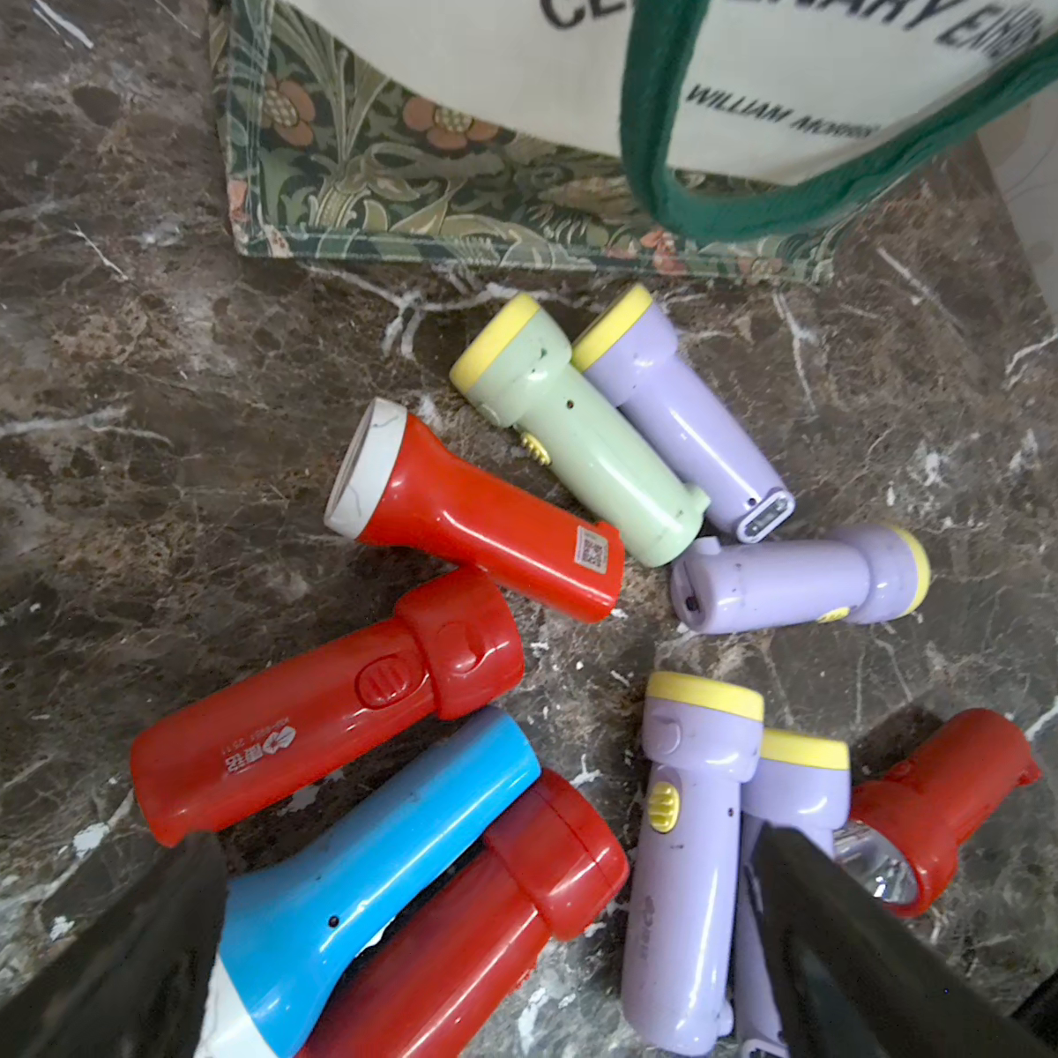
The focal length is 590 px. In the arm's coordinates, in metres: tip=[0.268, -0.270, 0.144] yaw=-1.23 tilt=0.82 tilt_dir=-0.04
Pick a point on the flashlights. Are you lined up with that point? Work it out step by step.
Flashlights: pixel (325, 724)
Spot straight below the gripper: (351, 779)
Offset right in the image: about -0.015 m
Offset up in the image: about 0.018 m
Image right, in the arm's axes = (cos(yaw), sin(yaw)) = (cos(-1.23), sin(-1.23)) = (0.334, -0.942)
Image up, in the arm's axes = (-sin(yaw), cos(yaw)) = (0.942, 0.334)
Move = offset right * image right + offset up * image up = -0.015 * (0.334, -0.942) + 0.018 * (0.942, 0.334) = (0.012, 0.020) m
Goal = tip + move = (0.268, -0.270) + (0.012, 0.020) = (0.280, -0.250) m
Distance to move = sqrt(0.012^2 + 0.020^2) = 0.023 m
Lined up (within 0.02 m)? 0.023 >= 0.02, so no
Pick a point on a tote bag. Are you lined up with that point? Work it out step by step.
Tote bag: pixel (473, 73)
Spot straight below the gripper: (351, 779)
Offset right in the image: about 0.006 m
Offset up in the image: about 0.186 m
Image right, in the arm's axes = (cos(yaw), sin(yaw)) = (cos(-1.23), sin(-1.23)) = (0.334, -0.942)
Image up, in the arm's axes = (-sin(yaw), cos(yaw)) = (0.942, 0.334)
Move = offset right * image right + offset up * image up = 0.006 * (0.334, -0.942) + 0.186 * (0.942, 0.334) = (0.177, 0.056) m
Goal = tip + move = (0.268, -0.270) + (0.177, 0.056) = (0.445, -0.214) m
Distance to move = sqrt(0.177^2 + 0.056^2) = 0.186 m
Lined up (within 0.02 m)? 0.186 >= 0.02, so no
